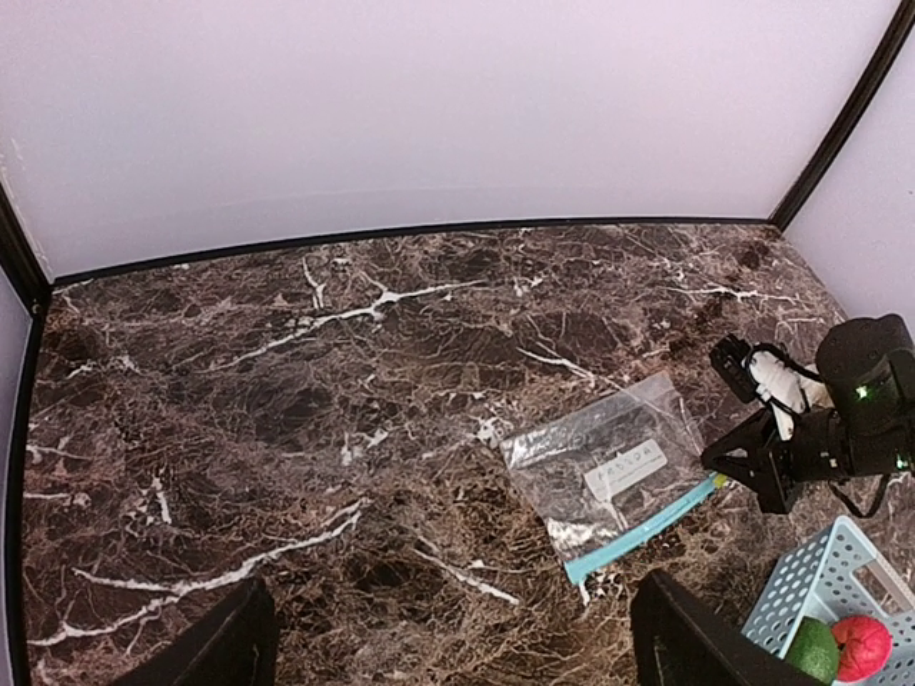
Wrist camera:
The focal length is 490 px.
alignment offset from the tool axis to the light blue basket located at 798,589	right 27.4 centimeters, then down 20.3 centimeters
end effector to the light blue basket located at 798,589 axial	11.9 centimeters
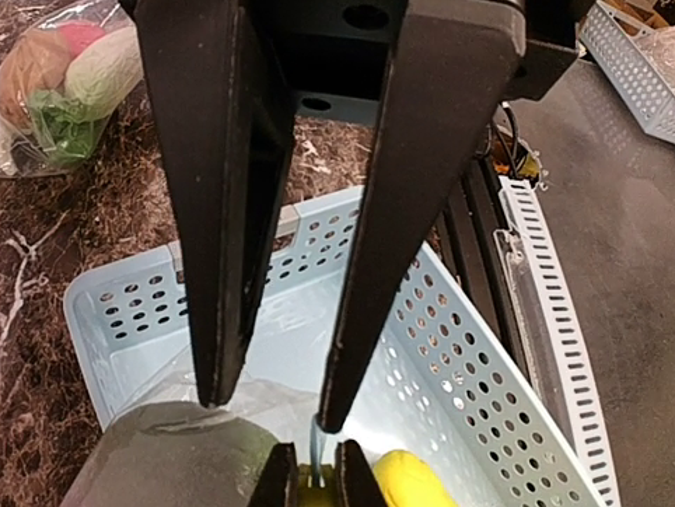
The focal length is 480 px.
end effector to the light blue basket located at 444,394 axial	15.9 centimeters
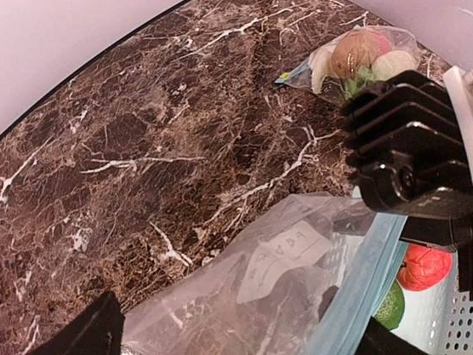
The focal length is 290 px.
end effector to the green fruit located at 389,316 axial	7.4 centimeters
